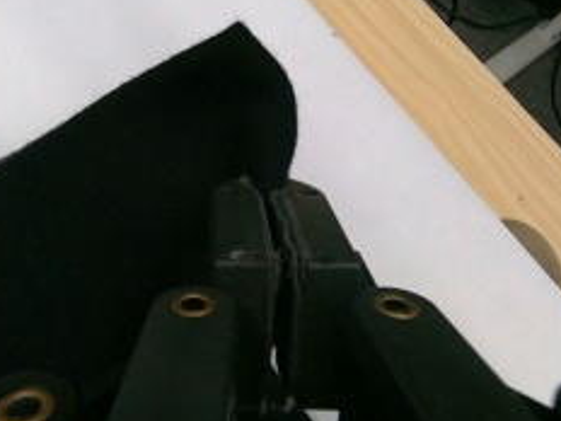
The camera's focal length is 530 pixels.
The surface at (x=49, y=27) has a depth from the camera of 21.3 centimeters.
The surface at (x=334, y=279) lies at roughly 8.1 centimeters from the camera.
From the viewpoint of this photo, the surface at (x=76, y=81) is 20.9 centimeters away.
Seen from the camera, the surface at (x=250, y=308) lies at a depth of 8.2 centimeters.
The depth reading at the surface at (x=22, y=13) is 21.1 centimeters.
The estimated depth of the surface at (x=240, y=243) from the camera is 8.6 centimeters.
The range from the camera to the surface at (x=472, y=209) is 26.1 centimeters.
